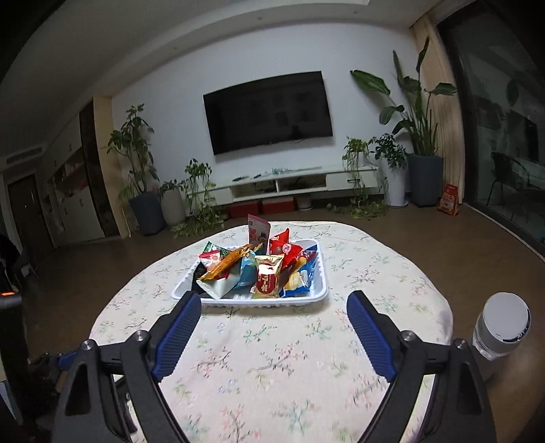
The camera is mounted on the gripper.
When the surface at column 337, row 318 and the surface at column 324, row 174 are compared by distance to the camera, the closer is the surface at column 337, row 318.
Relative to the camera, the surface at column 213, row 91 sits at a depth of 1.88 m.
Of the surface at column 355, row 167 and the surface at column 175, row 338, nearest the camera position is the surface at column 175, row 338.
The camera is separated from the surface at column 149, row 179 by 2.24 m.
In this image, the depth of the surface at column 173, row 237 is roughly 2.13 m.
